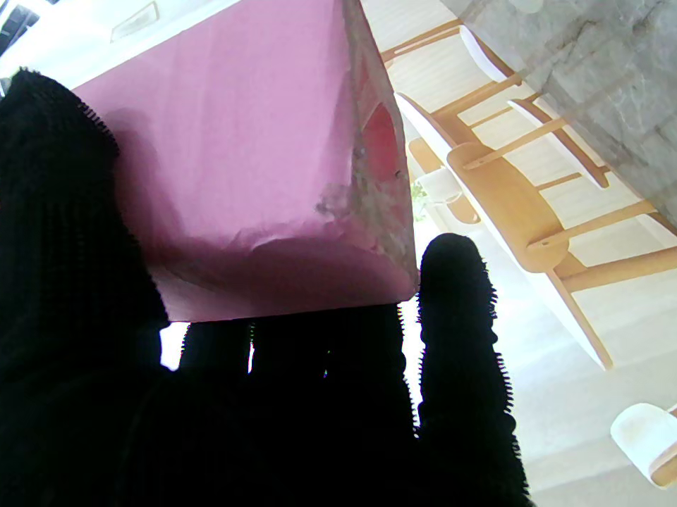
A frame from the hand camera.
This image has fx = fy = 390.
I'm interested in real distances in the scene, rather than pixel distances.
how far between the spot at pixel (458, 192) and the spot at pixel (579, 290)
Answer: Roughly 0.150 meters.
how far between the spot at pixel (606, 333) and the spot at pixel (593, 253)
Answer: Roughly 0.076 meters.
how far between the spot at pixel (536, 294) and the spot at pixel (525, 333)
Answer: Roughly 0.039 meters.
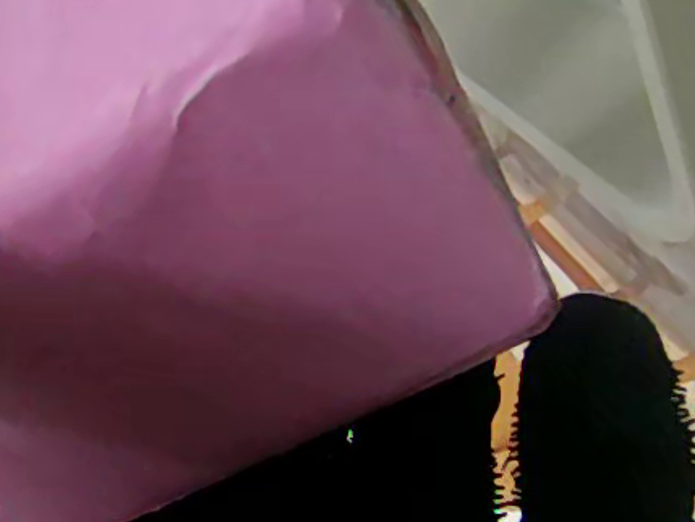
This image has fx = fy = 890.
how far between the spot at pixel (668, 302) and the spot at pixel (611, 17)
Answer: Roughly 0.191 meters.
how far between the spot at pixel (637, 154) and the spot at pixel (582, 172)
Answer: Roughly 0.019 meters.
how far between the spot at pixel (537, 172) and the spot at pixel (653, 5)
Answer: Roughly 0.325 meters.
